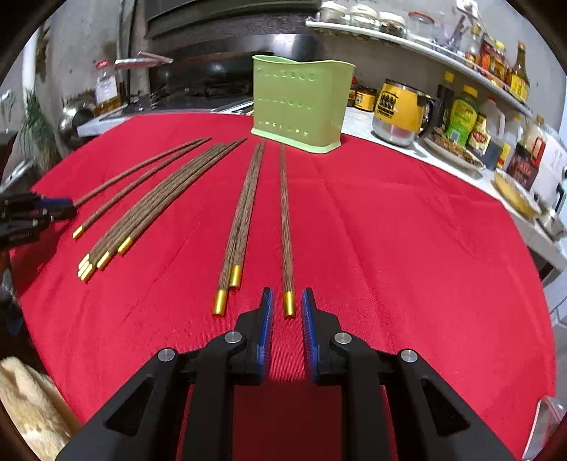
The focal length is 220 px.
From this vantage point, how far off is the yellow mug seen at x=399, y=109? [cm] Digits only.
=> 32
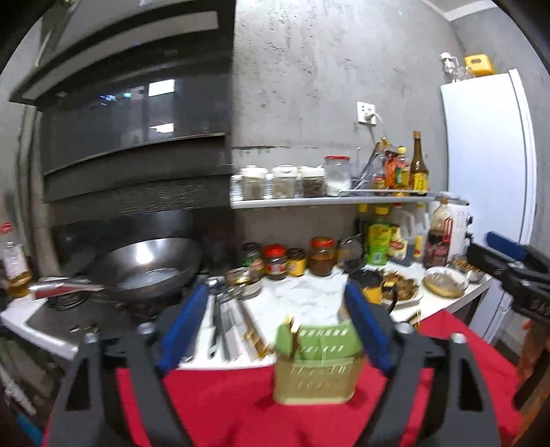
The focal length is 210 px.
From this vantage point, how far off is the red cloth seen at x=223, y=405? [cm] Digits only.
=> 27
